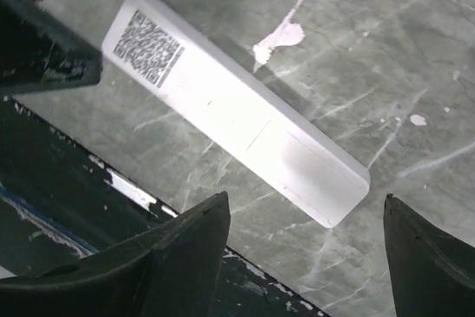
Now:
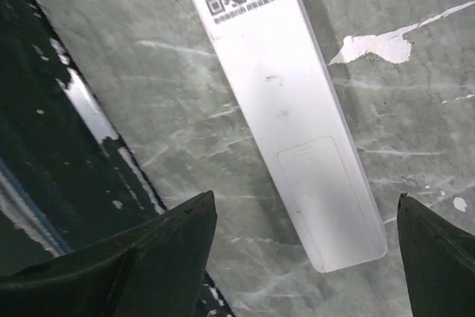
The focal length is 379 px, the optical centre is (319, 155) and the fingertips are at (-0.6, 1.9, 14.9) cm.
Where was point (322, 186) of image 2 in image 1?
[290, 161]
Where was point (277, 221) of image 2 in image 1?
[289, 207]
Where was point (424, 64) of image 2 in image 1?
[317, 32]
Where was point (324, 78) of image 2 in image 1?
[243, 83]
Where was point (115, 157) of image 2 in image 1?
[162, 215]
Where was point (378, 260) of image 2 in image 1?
[368, 196]
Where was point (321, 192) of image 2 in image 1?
[292, 166]
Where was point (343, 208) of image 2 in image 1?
[315, 170]
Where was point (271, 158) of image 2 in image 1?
[244, 158]
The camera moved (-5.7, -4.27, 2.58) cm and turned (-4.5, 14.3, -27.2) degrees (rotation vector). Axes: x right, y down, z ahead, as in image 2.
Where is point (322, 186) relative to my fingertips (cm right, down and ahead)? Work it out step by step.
In image 1: (290, 161)
Lens distortion: small
With the camera's turn undone = (290, 161) rotated by (4.5, -14.3, 27.2) degrees = (202, 94)
Disparity in x = 202 − 322 = -120 px
Pixels from centre = 202 − 319 = -117 px
Depth = (focal length × move right − pixels from centre × move ahead) ÷ disparity = (379 × (-5.7) − (-117) × 2.58) ÷ (-120) = (-2160.3 − (-301.86)) ÷ (-120) = -1858.44 ÷ (-120) = 15.5 cm
Right of the camera = (x − centre x) × depth ÷ focal length = (322 − 319) × 15.5 ÷ 379 = 0.1 cm
Down from the camera = (y − centre y) × depth ÷ focal length = (186 − 155) × 15.5 ÷ 379 = 1.3 cm
From the fingertips = (right, down, depth) − fingertips = (0.1, 1.3, 15.5) − (-0.6, 1.9, 14.9) = (0.7, -0.6, 0.6) cm
Would the fingertips close on that exact spot? maybe
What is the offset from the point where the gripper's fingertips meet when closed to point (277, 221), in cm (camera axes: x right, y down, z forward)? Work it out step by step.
In image 1: (289, 207)
Lens distortion: small
With the camera's turn undone = (289, 207) rotated by (4.5, -14.3, 27.2) degrees = (179, 137)
Disparity in x = 179 − 277 = -98 px
Pixels from centre = 179 − 319 = -140 px
Depth = (focal length × move right − pixels from centre × move ahead) ÷ disparity = (379 × (-5.7) − (-140) × 2.58) ÷ (-98) = (-2160.3 − (-361.2)) ÷ (-98) = -1799.1 ÷ (-98) = 18.4 cm
Right of the camera = (x − centre x) × depth ÷ focal length = (277 − 319) × 18.4 ÷ 379 = -2.0 cm
Down from the camera = (y − centre y) × depth ÷ focal length = (221 − 155) × 18.4 ÷ 379 = 3.2 cm
From the fingertips = (right, down, depth) − fingertips = (-2.0, 3.2, 18.4) − (-0.6, 1.9, 14.9) = (-1.4, 1.3, 3.5) cm
Would the fingertips close on that exact spot? no
